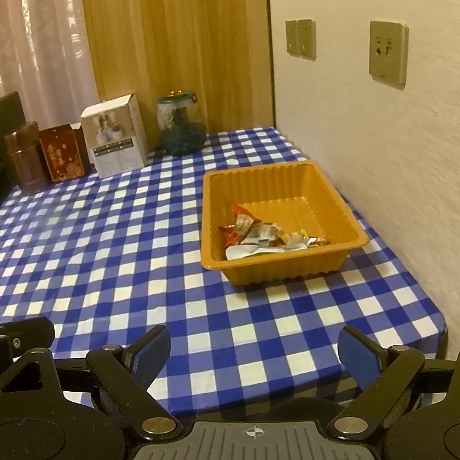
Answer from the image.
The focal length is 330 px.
Robot gripper fingers open to 10 centimeters: is the orange tray at [212, 230] narrow enough to fit between them?
A. Yes
B. No
=> B.
where is the orange tray at [212, 230] relative to the snacks at [268, 237] in camera left/right, up/down, forward/back terms?
A. 7.9 centimeters to the right, 0.9 centimeters up and 0.7 centimeters back
B. 7.9 centimeters to the left, 0.9 centimeters up and 0.7 centimeters back
=> B.
